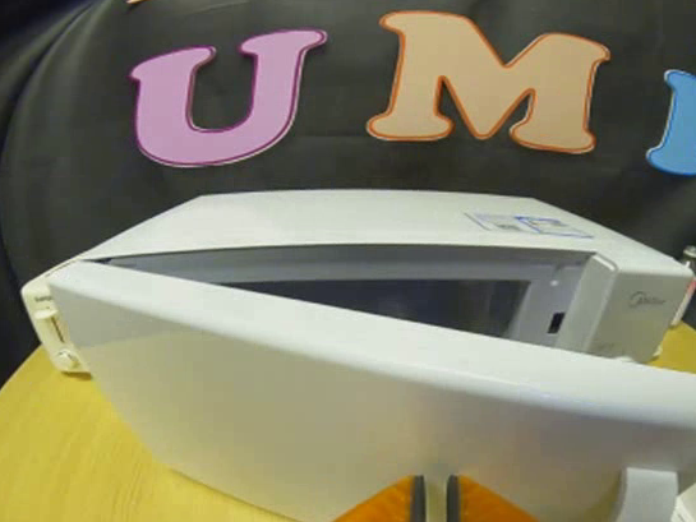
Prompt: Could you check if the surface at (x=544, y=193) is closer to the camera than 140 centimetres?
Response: Yes

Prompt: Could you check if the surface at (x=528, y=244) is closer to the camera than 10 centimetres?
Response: No

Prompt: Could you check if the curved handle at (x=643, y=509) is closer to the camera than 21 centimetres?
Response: Yes

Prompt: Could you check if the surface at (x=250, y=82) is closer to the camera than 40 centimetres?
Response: No

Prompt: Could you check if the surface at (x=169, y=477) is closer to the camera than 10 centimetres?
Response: No

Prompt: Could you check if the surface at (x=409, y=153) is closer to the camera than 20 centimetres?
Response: No

